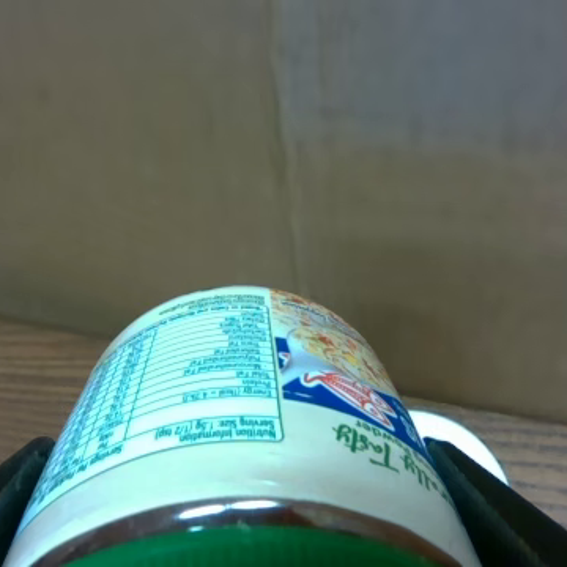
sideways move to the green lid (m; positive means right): -0.002
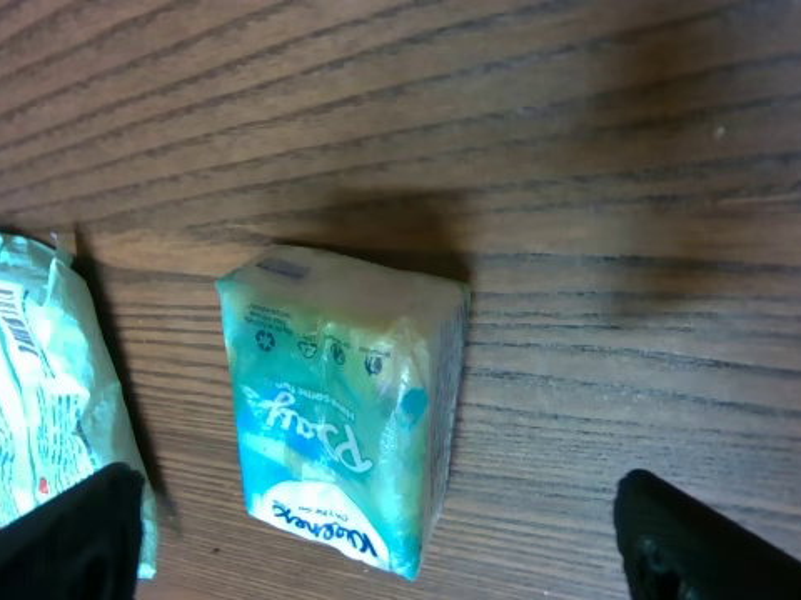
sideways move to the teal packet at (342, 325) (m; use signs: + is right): -0.010
